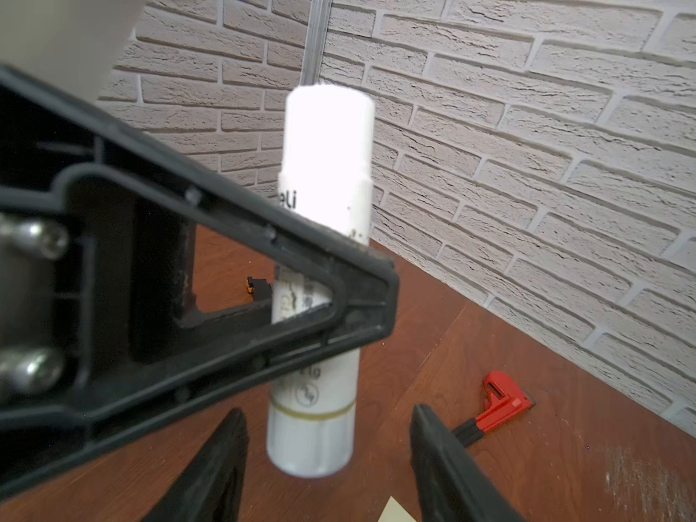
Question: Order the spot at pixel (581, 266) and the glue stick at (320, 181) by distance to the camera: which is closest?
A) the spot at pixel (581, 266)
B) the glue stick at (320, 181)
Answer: B)

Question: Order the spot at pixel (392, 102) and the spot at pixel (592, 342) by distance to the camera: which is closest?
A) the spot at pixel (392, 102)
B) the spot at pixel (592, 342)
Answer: B)

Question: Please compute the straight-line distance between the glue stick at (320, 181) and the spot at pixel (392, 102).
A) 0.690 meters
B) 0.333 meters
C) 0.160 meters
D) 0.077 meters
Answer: A)

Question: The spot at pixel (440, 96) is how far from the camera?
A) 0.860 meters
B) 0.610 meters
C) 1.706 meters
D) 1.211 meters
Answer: B)

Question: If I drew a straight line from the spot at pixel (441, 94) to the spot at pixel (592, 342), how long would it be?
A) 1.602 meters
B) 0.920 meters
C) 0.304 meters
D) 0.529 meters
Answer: D)

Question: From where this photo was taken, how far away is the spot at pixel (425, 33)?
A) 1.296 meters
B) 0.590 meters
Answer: B)

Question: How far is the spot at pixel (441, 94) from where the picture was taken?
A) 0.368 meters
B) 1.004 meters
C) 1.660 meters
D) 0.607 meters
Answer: D)

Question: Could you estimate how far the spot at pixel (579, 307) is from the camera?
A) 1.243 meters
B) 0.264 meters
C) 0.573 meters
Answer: C)

